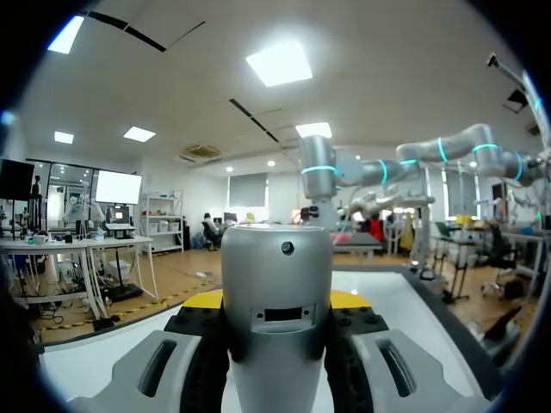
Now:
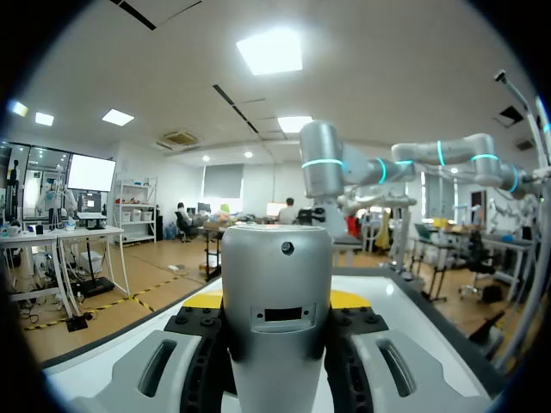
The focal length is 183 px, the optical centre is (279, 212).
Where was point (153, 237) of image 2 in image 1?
[181, 246]
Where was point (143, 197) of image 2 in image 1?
[169, 209]
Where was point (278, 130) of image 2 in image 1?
[297, 138]
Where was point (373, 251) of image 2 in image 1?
[398, 253]
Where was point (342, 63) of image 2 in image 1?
[349, 67]
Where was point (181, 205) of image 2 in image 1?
[207, 215]
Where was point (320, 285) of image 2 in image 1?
on the gripper
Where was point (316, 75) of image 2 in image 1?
[326, 81]
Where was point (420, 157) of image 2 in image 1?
[423, 154]
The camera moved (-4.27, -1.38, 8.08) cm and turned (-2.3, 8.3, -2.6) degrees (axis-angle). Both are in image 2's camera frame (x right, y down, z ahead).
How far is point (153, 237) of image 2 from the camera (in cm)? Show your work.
In image 1: (181, 246)
Lens distortion: too large to triangulate
Depth: about 393.5 cm
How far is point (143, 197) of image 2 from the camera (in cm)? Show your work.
In image 1: (169, 209)
Lens distortion: too large to triangulate
Depth: about 393.2 cm
